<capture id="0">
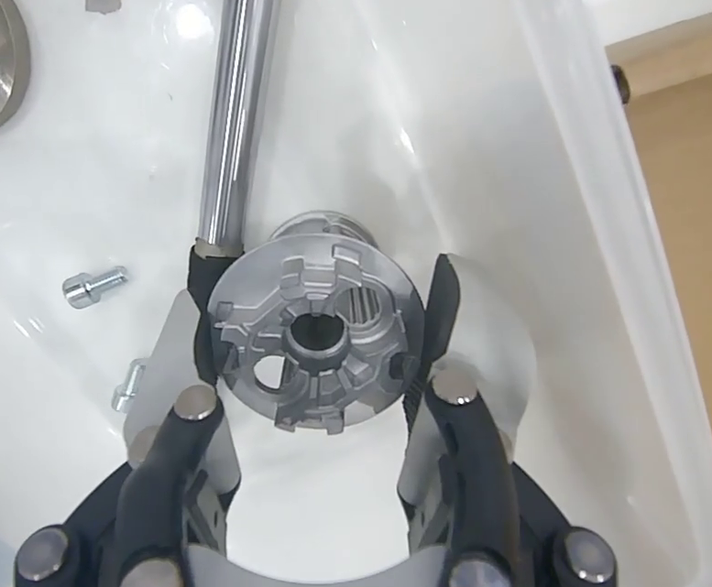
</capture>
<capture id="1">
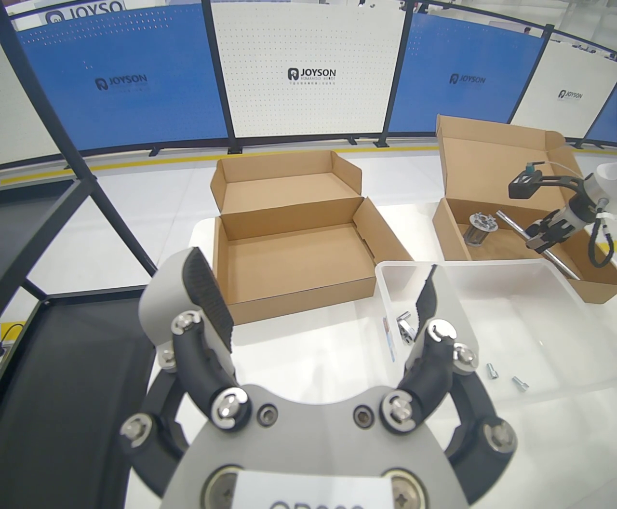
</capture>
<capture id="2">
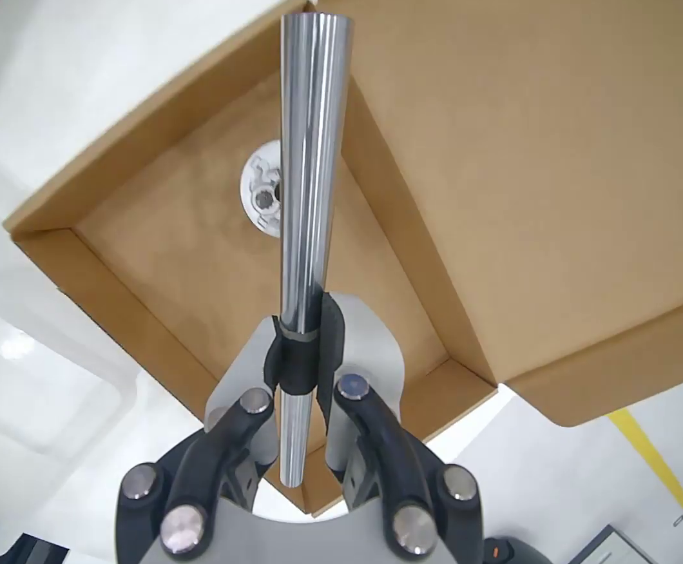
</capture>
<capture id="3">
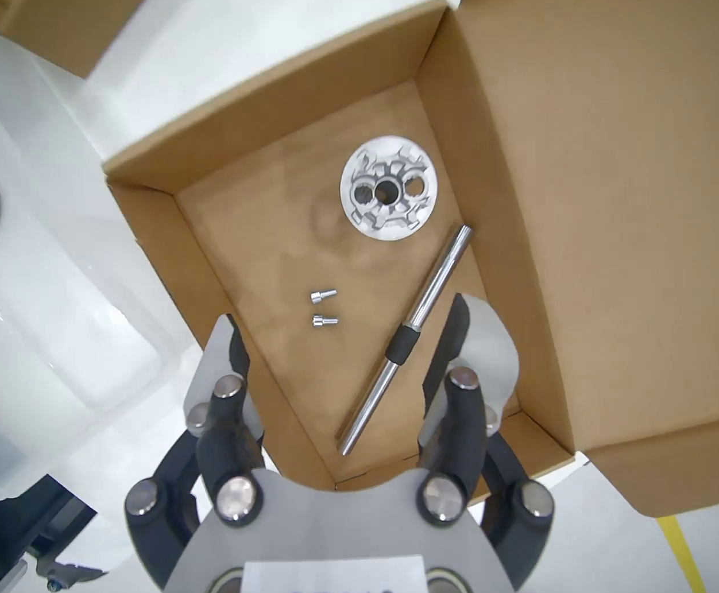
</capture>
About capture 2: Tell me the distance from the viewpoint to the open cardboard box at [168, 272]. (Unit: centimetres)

23.6 cm

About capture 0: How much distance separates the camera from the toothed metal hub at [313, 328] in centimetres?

11.3 cm

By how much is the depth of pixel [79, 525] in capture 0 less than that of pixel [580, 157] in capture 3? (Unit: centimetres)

7.8 cm

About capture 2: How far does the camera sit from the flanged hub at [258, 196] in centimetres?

19.2 cm

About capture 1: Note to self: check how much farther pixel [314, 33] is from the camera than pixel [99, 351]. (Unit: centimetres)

103.1 cm

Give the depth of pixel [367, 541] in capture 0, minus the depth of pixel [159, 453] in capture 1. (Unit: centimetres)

17.2 cm

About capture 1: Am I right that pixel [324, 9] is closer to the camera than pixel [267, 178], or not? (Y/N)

N

